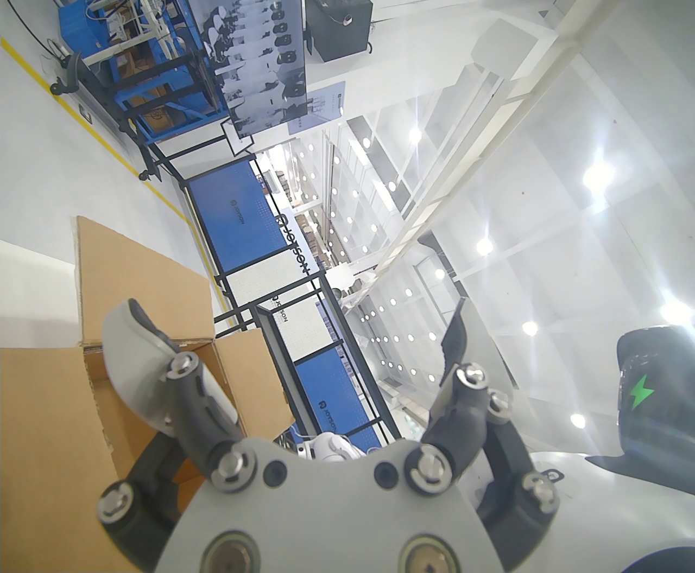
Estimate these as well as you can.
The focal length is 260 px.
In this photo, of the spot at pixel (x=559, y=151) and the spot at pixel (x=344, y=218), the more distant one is the spot at pixel (x=344, y=218).
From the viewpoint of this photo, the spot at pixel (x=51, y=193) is 3.8 feet away.
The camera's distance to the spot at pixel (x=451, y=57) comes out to 11.4 feet.
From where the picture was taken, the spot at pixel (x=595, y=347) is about 12.6 feet away.
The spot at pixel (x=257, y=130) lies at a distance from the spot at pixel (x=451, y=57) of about 10.1 feet.
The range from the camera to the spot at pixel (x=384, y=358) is 24.4 feet.
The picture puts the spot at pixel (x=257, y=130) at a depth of 8.8 feet.
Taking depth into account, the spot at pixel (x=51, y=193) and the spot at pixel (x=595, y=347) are 20.7 feet apart.
